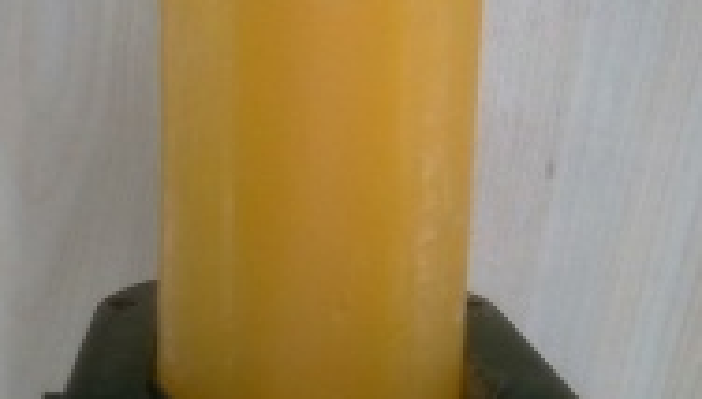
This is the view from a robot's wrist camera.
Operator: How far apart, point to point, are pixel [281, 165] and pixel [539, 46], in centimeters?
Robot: 15.1 cm.
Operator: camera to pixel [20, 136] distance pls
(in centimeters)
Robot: 19.5 cm.
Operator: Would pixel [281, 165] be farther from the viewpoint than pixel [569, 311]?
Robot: No.
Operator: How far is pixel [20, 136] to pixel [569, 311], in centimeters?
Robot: 14.6 cm.
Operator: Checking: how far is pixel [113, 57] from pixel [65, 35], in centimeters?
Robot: 1.3 cm.
